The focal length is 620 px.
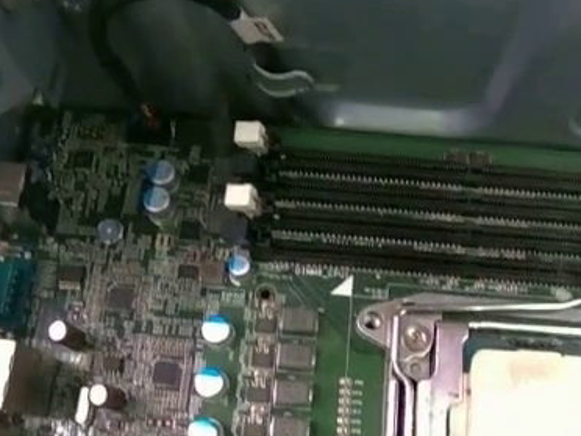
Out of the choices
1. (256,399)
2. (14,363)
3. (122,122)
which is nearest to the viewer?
(14,363)

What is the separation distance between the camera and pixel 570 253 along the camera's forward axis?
189 millimetres

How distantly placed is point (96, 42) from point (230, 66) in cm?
3.8

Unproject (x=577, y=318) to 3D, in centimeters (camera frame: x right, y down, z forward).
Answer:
(8.6, 3.0, 17.9)

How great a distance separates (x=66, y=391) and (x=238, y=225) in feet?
0.228

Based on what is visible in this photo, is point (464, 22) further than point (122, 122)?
No

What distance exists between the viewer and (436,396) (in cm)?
16.9

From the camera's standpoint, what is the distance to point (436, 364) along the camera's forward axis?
6.78 inches

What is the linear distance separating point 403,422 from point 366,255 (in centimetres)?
5.1

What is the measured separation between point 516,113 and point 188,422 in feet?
0.446

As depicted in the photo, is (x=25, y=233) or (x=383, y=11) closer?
(x=383, y=11)

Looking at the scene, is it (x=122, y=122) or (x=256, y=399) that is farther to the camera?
(x=122, y=122)

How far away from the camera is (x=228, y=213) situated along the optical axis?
0.648 feet

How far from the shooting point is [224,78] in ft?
0.630

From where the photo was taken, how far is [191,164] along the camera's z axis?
205mm

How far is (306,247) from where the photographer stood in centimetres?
19.0

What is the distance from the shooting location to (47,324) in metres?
0.185

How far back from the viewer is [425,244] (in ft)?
0.632

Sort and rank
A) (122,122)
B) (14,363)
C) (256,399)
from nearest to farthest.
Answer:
1. (14,363)
2. (256,399)
3. (122,122)

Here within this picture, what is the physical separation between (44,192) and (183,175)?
42mm

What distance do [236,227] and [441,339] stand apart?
0.067 meters

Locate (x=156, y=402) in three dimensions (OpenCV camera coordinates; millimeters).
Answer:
(-39, 53, 176)

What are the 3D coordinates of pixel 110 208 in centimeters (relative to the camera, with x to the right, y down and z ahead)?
(-5.7, -0.3, 19.9)
